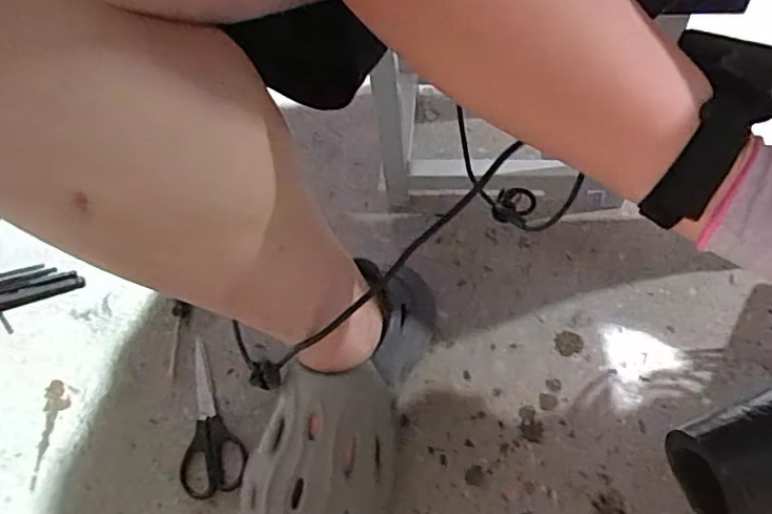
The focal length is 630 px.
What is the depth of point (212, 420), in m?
0.584
